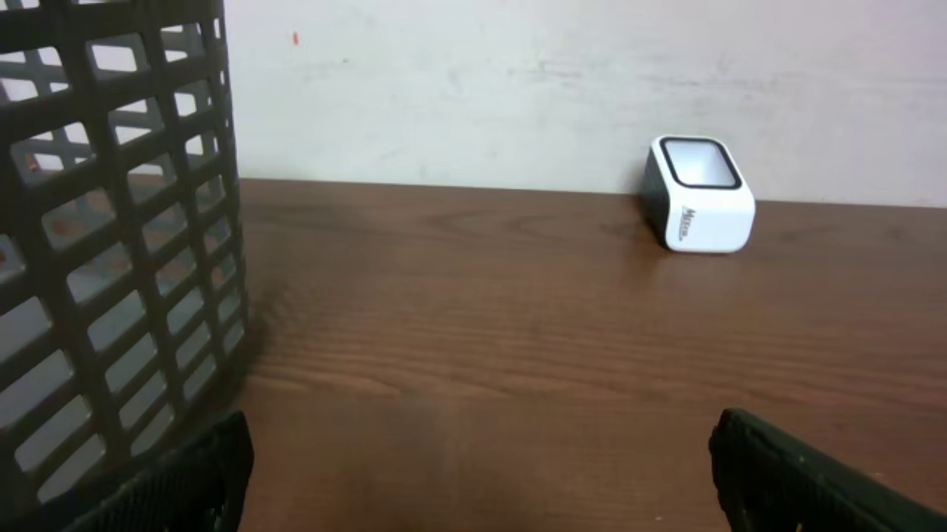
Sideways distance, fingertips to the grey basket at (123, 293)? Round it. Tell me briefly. Estimate: 14 centimetres to the left.
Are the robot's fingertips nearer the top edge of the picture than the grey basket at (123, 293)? No.
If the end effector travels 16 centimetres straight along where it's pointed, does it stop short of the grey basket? no
